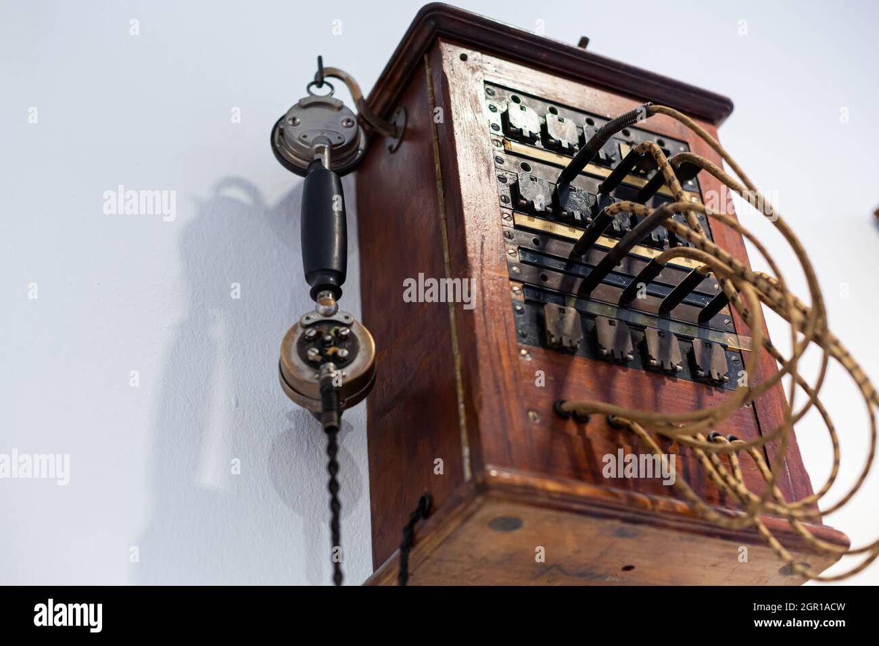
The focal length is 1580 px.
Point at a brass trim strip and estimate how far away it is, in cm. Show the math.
Pixel: (449, 275)
Opposite edges: (424, 53), (466, 479)
Span in pixels = √((466 − 424)² + (479 − 53)²) = 428 px
Physical span ≈ 28.2 cm
Depth = focal length × physical span / span in pixels = 1580 × 28.2 / 428 = 104.1 cm
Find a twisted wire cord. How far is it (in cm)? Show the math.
Pixel: (335, 503)
Opposite edges: (331, 428), (337, 584)
Span in pixels = √((337 − 331)² + (584 − 428)²) = 156 px
Physical span ≈ 10.2 cm
Depth = focal length × physical span / span in pixels = 1580 × 10.2 / 156 = 103.3 cm
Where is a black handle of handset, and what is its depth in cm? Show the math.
Pixel: (324, 230)
Opposite edges: (318, 160), (336, 299)
Span in pixels = √((336 − 318)² + (299 − 160)²) = 140 px
Physical span ≈ 10.2 cm
Depth = focal length × physical span / span in pixels = 1580 × 10.2 / 140 = 115.1 cm
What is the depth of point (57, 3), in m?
1.34
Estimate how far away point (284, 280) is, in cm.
123.9
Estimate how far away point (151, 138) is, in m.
1.28
